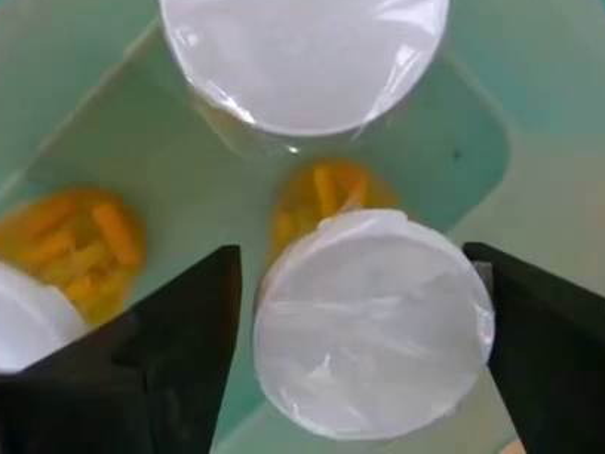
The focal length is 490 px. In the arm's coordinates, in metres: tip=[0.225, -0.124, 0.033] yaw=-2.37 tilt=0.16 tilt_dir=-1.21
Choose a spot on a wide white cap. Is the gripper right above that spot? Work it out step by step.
Wide white cap: at (304, 2)
Where the gripper would land: (359, 268)
Error right in the image: about -0.014 m
Error up in the image: about 0.053 m
Image right, in the arm's axes = (cos(yaw), sin(yaw)) = (cos(-2.37), sin(-2.37)) = (-0.717, -0.697)
Image up, in the arm's axes = (-sin(yaw), cos(yaw)) = (0.697, -0.717)
Move = error right * image right + error up * image up = -0.014 * (-0.717, -0.697) + 0.053 * (0.697, -0.717) = (0.047, -0.028) m
New position = tip + move = (0.225, -0.124) + (0.047, -0.028) = (0.272, -0.152) m
Length of the move = sqrt(0.047^2 + (-0.028)^2) = 0.055 m
Lined up (within 0.02 m)? 0.055 >= 0.02, so no
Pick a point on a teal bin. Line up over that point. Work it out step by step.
Teal bin: at (552, 156)
Where the gripper would land: (359, 268)
Error right in the image: about 0.071 m
Error up in the image: about 0.017 m
Image right, in the arm's axes = (cos(yaw), sin(yaw)) = (cos(-2.37), sin(-2.37)) = (-0.717, -0.697)
Image up, in the arm's axes = (-sin(yaw), cos(yaw)) = (0.697, -0.717)
Move = error right * image right + error up * image up = 0.071 * (-0.717, -0.697) + 0.017 * (0.697, -0.717) = (-0.039, -0.062) m
New position = tip + move = (0.225, -0.124) + (-0.039, -0.062) = (0.186, -0.186) m
Length of the move = sqrt((-0.039)^2 + (-0.062)^2) = 0.073 m
Lined up to begin with (within 0.02 m)? 0.073 >= 0.02, so no
